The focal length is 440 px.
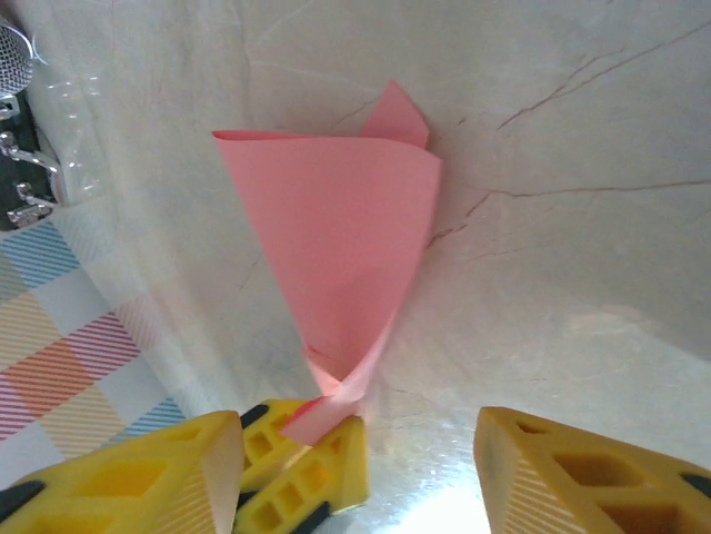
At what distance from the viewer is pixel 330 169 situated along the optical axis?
0.13m

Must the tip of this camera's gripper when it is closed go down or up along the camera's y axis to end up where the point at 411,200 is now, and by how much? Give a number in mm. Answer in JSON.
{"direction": "up", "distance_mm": 53}

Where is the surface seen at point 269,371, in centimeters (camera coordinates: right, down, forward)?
(-5.2, 6.6, 28.0)

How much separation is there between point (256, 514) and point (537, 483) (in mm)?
141

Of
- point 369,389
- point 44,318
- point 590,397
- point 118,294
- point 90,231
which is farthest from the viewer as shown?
point 44,318

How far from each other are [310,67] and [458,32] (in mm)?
48

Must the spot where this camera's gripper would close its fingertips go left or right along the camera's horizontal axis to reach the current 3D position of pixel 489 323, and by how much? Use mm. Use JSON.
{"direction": "right", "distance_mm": 38}

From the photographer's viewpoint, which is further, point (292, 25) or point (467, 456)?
point (467, 456)

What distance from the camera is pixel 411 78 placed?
101 mm

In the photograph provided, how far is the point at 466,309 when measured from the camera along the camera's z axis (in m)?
0.13

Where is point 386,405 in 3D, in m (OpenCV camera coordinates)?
(0.016, 0.060, 0.191)

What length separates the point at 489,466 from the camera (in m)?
0.08

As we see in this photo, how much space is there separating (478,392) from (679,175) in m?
0.09

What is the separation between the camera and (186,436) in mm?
80

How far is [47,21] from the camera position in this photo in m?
0.25

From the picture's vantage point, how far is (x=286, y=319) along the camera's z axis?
0.22 meters

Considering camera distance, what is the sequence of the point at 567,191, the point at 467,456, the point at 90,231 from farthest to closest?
the point at 90,231
the point at 467,456
the point at 567,191

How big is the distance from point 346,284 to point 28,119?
1.271 ft

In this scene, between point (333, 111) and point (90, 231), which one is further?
point (90, 231)

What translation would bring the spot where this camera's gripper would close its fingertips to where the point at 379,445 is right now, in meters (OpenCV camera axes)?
(0.013, 0.054, 0.125)

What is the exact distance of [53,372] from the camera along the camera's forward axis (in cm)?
66.6

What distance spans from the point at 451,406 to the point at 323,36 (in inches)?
4.95

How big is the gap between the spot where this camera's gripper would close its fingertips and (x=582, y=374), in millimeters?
59

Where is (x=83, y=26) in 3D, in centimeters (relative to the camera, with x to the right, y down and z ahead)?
(-13.2, -12.0, 21.4)

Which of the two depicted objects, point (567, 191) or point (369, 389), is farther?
point (369, 389)

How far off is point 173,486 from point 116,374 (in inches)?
29.51

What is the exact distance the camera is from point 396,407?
186 mm
